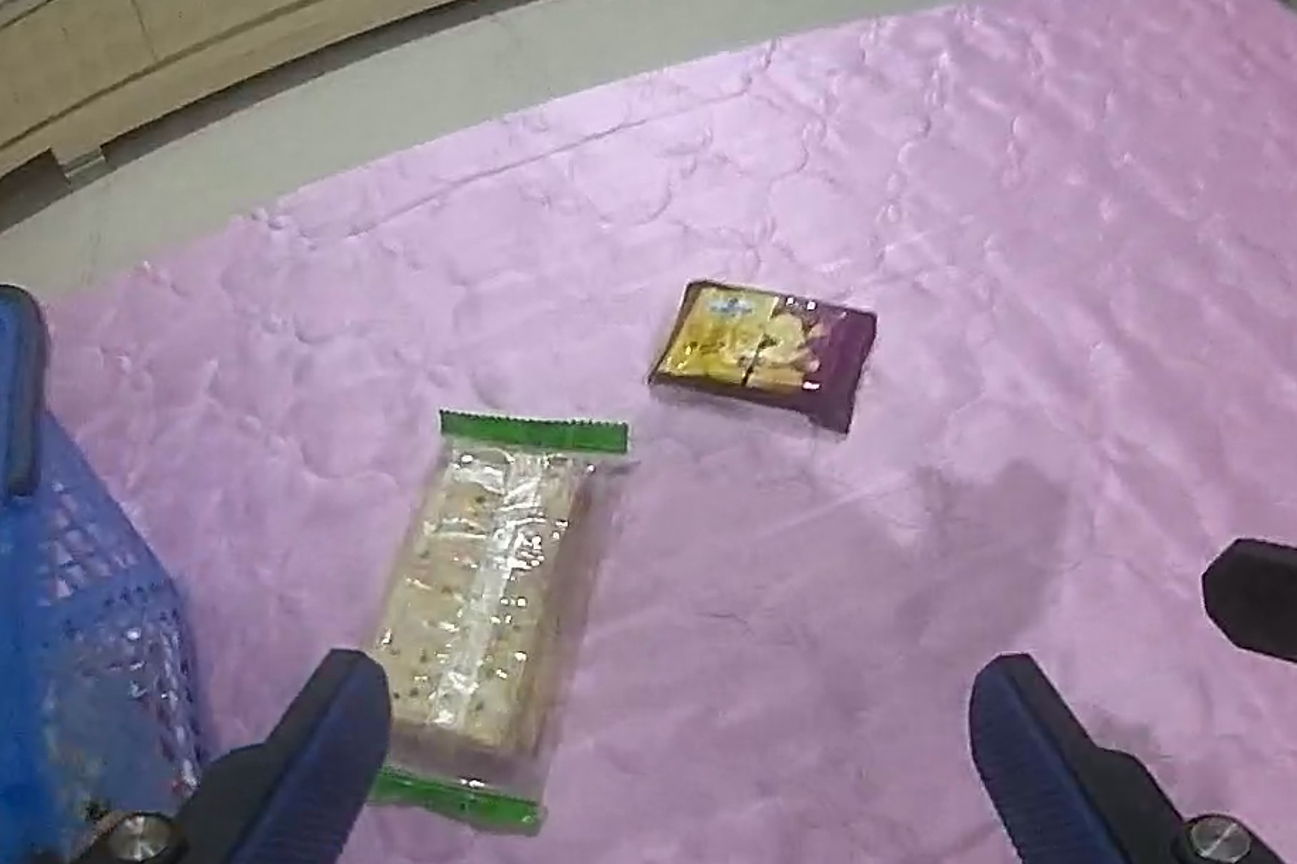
### In terms of the image's left and right, which way does the long cracker packet go to reach the small purple snack pouch?
right

### Judging by the image, which way, down or up, should the long cracker packet go to reach the small purple snack pouch?
up

